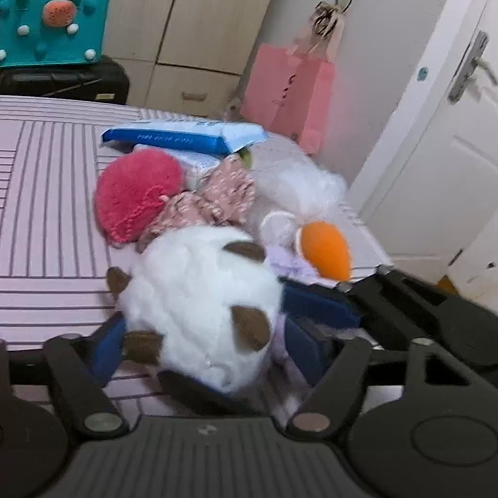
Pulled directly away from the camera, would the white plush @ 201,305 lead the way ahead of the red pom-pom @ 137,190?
No
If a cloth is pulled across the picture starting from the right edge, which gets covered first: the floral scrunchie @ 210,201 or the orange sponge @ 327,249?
The orange sponge
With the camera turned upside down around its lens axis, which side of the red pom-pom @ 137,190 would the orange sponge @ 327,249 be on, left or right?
Left
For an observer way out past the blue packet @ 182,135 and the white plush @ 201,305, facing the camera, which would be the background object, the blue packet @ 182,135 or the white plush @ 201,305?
The white plush
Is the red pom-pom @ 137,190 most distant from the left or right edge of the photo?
Right
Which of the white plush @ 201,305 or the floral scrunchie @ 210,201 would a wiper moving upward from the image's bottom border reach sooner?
The white plush
